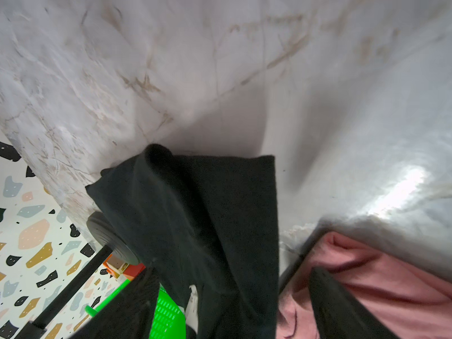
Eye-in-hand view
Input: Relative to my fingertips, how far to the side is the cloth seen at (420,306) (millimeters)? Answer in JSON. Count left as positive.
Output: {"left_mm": -91}
